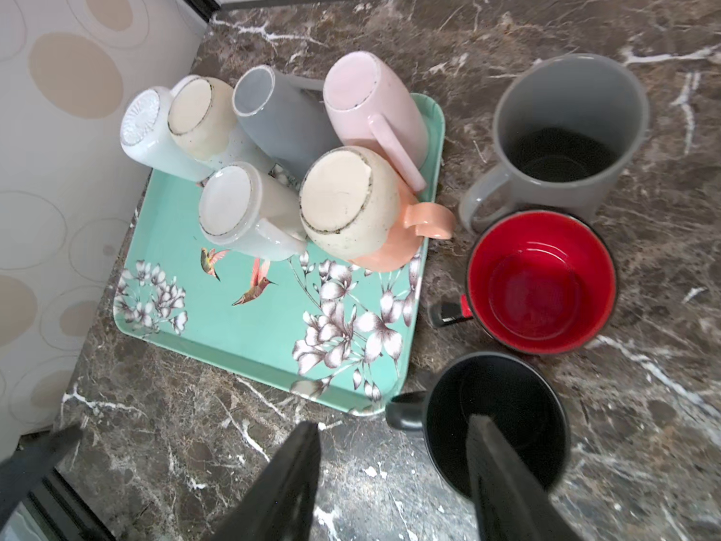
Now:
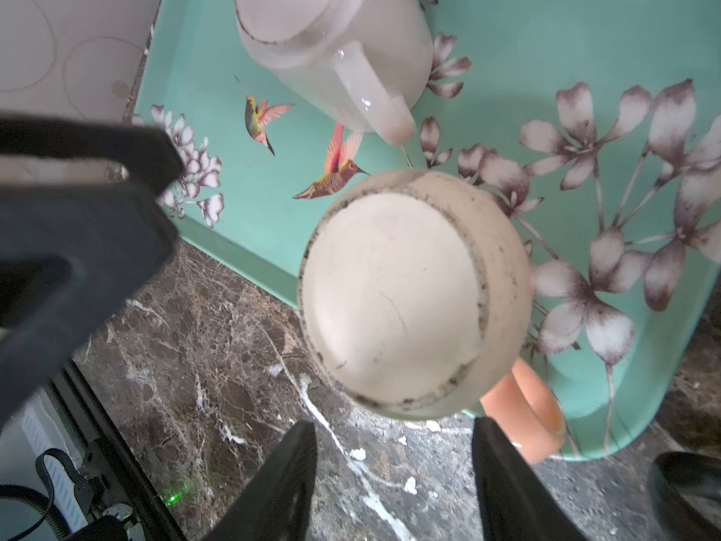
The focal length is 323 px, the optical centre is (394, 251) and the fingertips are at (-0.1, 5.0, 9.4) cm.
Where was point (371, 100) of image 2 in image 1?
[278, 240]
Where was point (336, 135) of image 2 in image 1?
[255, 264]
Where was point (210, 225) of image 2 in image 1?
[179, 333]
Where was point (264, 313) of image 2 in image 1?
[217, 385]
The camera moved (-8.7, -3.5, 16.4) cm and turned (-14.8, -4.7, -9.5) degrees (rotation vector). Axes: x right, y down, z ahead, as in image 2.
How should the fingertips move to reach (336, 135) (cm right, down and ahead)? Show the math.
In image 1: (255, 264)
Lens distortion: small
Corrected for the turn = (255, 264) rotated by (14.8, 4.7, 9.5) degrees = (288, 159)
Parallax in x = 288 − 336 = -48 px
Pixels from centre = 288 − 394 = -106 px
Depth = (focal length × move right − pixels from centre × move ahead) ÷ parallax = (323 × (-8.7) − (-106) × 16.4) ÷ (-48) = (-2810.1 − (-1738.4)) ÷ (-48) = -1071.7 ÷ (-48) = 22.3 cm
Right of the camera ≈ -4.0 cm
Down from the camera ≈ -7.5 cm
From the fingertips = (right, down, depth) − fingertips = (-4.0, -7.5, 22.3) − (-0.1, 5.0, 9.4) = (-3.9, -12.5, 12.9) cm
Would closing now pinch that exact spot? no
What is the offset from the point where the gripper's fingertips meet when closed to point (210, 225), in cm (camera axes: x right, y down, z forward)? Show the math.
In image 1: (179, 333)
Lens distortion: small, but non-square pixels can throw off triangulation
Depth ≈ 28.2 cm
Right of the camera ≈ -16.1 cm
Down from the camera ≈ -2.1 cm
From the fingertips = (right, down, depth) − fingertips = (-16.1, -2.1, 28.2) − (-0.1, 5.0, 9.4) = (-16.0, -7.1, 18.8) cm
Would closing now pinch that exact spot? no
